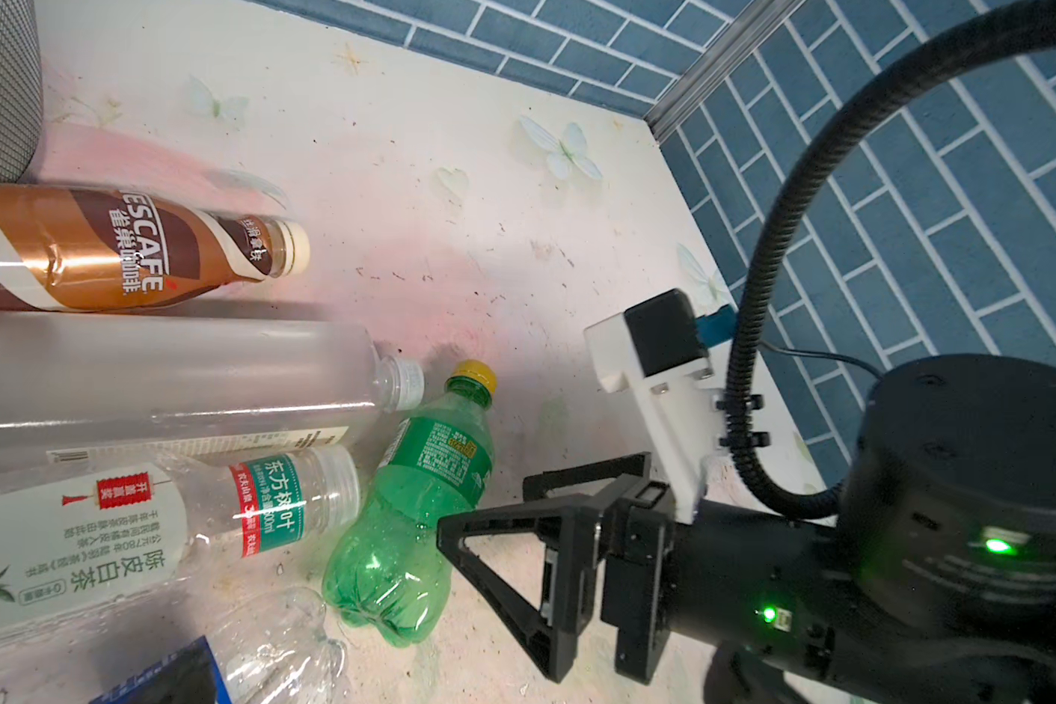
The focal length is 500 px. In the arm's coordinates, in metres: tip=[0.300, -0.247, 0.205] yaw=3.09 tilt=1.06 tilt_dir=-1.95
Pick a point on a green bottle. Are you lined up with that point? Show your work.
Green bottle: pixel (390, 571)
Where the gripper would land, going straight down: (270, 673)
Offset right in the image ≈ 0.049 m
Offset up in the image ≈ 0.040 m
Image right, in the arm's axes = (cos(yaw), sin(yaw)) = (cos(3.09), sin(3.09)) = (-0.999, 0.052)
Image up, in the arm's axes = (-sin(yaw), cos(yaw)) = (-0.052, -0.999)
Move = offset right × image right + offset up × image up = 0.049 × (-0.999, 0.052) + 0.040 × (-0.052, -0.999) = (-0.051, -0.037) m
Goal = tip + move = (0.300, -0.247) + (-0.051, -0.037) = (0.249, -0.284) m
Length of the move = √((-0.051)² + (-0.037)²) = 0.063 m
Lined up (within 0.02 m)? 0.063 ≥ 0.02, so no
